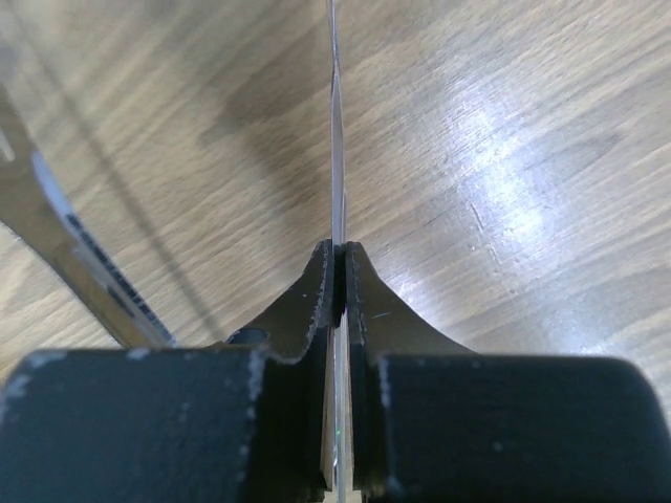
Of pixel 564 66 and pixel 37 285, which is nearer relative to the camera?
pixel 564 66

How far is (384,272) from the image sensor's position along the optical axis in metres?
0.171

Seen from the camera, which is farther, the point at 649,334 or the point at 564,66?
the point at 649,334

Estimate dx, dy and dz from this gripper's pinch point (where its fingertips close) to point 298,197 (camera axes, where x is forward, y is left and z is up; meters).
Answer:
(0.016, 0.016, 0.040)

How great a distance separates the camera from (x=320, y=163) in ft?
0.529

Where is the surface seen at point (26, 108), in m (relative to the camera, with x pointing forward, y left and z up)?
(0.163, 0.126, 0.059)

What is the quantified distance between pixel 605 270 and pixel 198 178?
17.0cm

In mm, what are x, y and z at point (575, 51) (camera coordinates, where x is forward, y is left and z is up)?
(147, -85, 74)

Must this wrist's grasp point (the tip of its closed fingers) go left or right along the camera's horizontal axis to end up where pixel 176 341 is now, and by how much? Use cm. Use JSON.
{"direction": "left", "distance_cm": 7.3}

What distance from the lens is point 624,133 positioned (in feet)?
0.502

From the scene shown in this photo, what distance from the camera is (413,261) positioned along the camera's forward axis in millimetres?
169

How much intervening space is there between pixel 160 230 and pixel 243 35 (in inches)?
3.32

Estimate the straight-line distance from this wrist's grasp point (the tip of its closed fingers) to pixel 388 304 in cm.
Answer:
6.2

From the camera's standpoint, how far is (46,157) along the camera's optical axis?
16.7 centimetres

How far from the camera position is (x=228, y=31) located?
0.152 metres

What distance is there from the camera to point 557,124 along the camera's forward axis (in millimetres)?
153

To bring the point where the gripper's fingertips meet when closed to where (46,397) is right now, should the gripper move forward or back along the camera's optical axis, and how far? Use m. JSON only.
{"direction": "back", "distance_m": 0.117}

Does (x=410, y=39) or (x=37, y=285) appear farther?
(x=37, y=285)

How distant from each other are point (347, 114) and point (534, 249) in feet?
0.301

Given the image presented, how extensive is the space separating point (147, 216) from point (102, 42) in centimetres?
6.8

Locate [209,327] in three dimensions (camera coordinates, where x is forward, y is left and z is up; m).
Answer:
(0.182, 0.058, -0.032)

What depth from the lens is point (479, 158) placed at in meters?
0.157

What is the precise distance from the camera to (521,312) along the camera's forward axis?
0.565 ft

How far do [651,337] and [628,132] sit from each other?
0.284 ft

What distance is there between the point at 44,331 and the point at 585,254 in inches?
9.39
